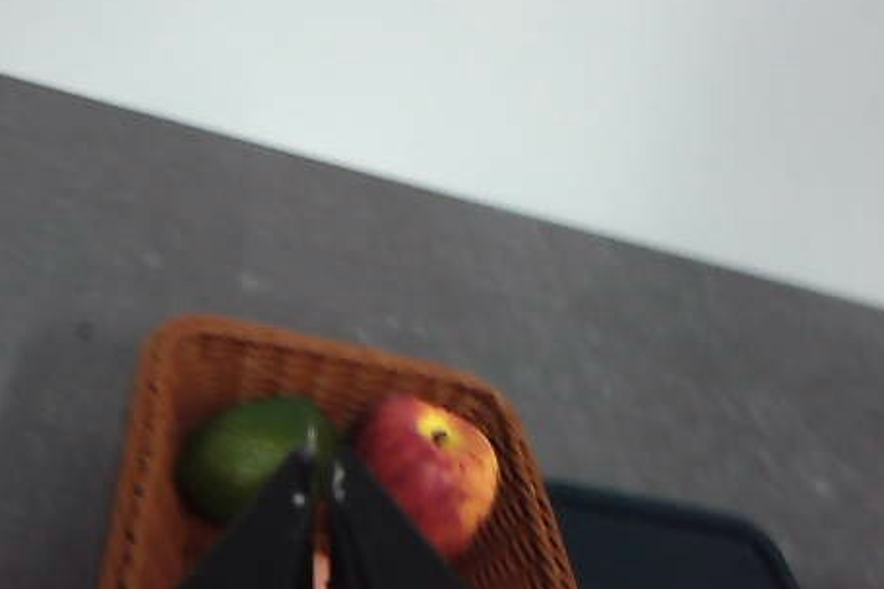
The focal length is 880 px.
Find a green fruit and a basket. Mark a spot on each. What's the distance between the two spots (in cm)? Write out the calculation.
Green fruit: at (249, 454), depth ≈ 38.3 cm
Basket: at (171, 462), depth ≈ 39.2 cm
Offset across the image ≈ 3.6 cm
Depth offset = 39.2 - 38.3 = 0.9 cm
Distance = sqrt(offset across the image^2 + depth offset^2) = sqrt(3.6^2 + 0.9^2) = 3.7 cm
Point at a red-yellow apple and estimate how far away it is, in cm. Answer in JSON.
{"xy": [431, 465], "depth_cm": 38.7}
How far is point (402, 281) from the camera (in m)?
0.652
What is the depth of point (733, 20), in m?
0.710
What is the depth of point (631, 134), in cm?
76.7
